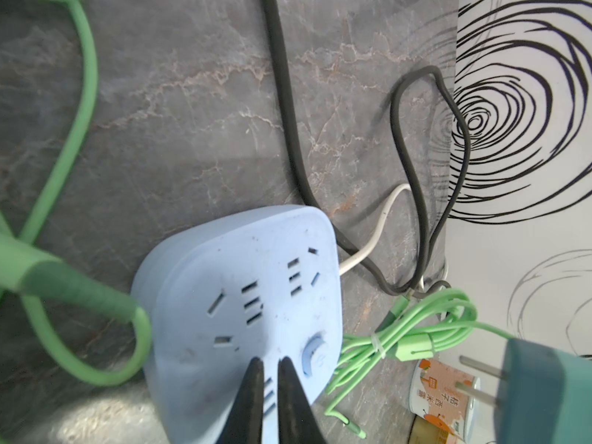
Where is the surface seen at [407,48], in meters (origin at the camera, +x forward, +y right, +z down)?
(0.256, 0.107, -0.159)

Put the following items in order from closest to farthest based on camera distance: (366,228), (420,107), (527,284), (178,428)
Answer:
1. (178,428)
2. (366,228)
3. (420,107)
4. (527,284)

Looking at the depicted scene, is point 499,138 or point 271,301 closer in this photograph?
point 271,301

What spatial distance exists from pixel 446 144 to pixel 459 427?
1.105 feet

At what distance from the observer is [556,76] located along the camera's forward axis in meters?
0.367

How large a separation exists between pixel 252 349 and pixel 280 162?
9.1 centimetres

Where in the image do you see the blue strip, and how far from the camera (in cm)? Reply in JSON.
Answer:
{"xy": [246, 300], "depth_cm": 9.2}

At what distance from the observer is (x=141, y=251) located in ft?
0.295

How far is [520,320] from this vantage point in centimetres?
42.4

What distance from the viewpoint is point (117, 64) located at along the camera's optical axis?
8.1cm

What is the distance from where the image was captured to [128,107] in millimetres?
84

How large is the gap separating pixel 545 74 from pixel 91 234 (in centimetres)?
53.3

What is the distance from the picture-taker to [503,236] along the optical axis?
0.423 m

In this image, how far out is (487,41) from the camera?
1.325ft

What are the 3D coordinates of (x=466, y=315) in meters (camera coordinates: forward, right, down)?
(0.172, 0.108, 0.056)

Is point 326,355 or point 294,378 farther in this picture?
point 326,355

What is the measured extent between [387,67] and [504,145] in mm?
294

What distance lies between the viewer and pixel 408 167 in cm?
21.4
